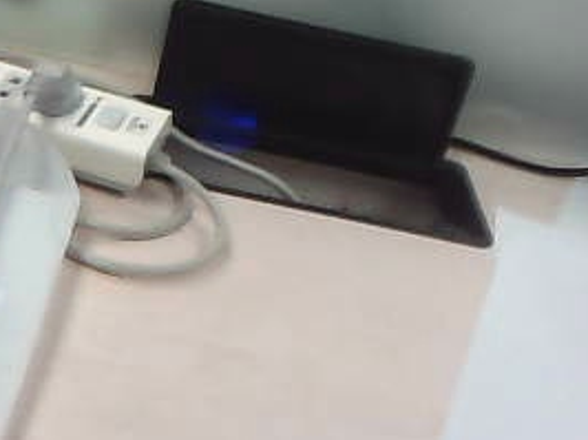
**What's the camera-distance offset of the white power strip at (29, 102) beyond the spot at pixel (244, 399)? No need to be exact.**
3 inches

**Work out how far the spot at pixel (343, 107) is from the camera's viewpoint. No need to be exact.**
30 inches

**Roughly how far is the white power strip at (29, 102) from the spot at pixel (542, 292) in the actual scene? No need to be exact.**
14 inches

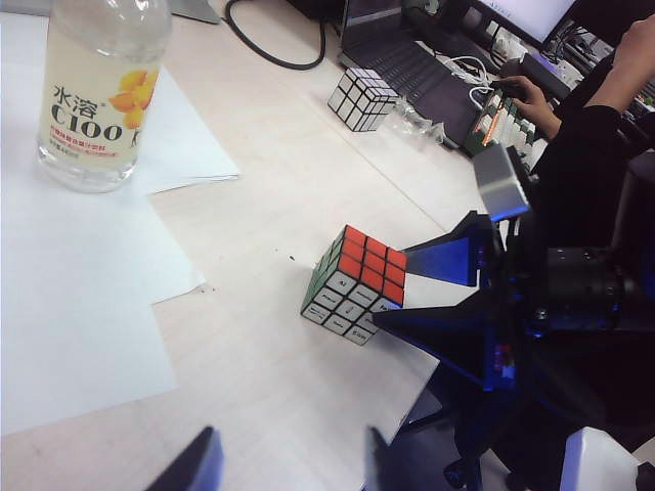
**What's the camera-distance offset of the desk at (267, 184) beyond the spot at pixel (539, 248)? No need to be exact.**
6 inches

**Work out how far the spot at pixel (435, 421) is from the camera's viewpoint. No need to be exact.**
45 inches

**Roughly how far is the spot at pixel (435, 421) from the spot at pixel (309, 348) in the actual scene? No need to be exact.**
36 inches

